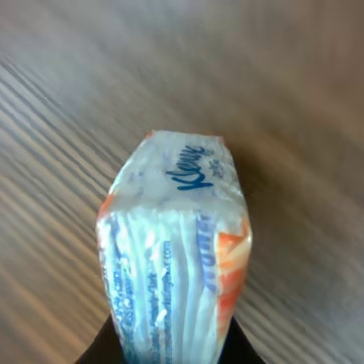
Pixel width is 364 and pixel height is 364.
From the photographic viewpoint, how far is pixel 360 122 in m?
0.10

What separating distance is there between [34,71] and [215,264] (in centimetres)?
11.1

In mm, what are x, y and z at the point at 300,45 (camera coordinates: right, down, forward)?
(34, -39, 94)

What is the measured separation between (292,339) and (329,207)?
0.06m

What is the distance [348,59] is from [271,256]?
0.07m

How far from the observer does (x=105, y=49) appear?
11.5 cm

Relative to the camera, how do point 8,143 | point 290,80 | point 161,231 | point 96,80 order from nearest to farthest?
point 161,231 → point 290,80 → point 96,80 → point 8,143

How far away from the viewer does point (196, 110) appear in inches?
4.34

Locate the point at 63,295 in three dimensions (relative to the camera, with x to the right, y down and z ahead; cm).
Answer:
(-6.0, 5.8, 16.5)

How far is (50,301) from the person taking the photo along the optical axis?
0.17 m

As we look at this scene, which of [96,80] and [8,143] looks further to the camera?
[8,143]

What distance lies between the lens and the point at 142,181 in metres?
0.07

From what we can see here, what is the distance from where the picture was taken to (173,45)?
0.11 metres

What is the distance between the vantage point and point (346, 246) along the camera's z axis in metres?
0.11

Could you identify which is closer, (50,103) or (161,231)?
(161,231)

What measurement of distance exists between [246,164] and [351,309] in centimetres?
6.2

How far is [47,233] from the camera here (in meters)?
0.15
